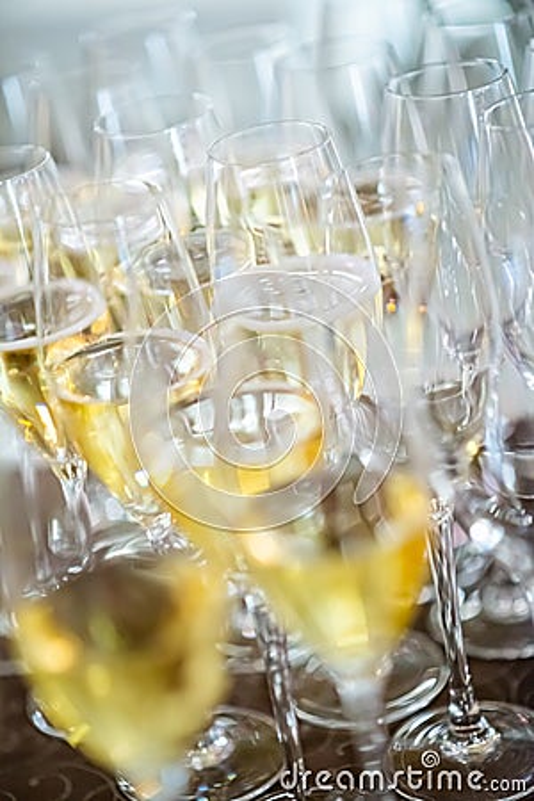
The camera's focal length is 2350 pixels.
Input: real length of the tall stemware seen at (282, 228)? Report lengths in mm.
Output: approx. 218mm
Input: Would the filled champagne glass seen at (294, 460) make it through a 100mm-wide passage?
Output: yes
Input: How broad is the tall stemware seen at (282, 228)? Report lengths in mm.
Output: approx. 62mm
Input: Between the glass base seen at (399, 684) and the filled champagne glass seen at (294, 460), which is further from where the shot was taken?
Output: the glass base
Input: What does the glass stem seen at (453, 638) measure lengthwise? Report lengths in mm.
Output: approx. 92mm
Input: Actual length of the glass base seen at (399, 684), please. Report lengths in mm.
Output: approx. 59mm
